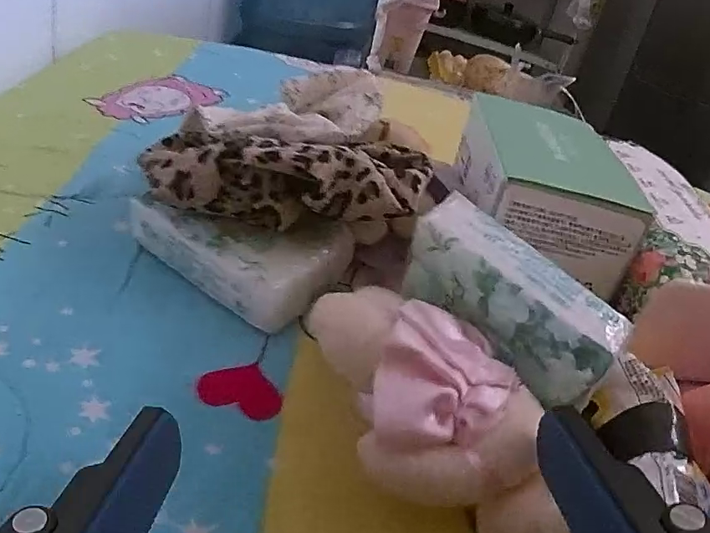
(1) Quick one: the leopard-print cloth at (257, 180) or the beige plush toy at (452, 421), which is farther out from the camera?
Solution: the leopard-print cloth
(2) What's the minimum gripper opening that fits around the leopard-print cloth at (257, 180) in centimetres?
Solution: about 2.9 cm
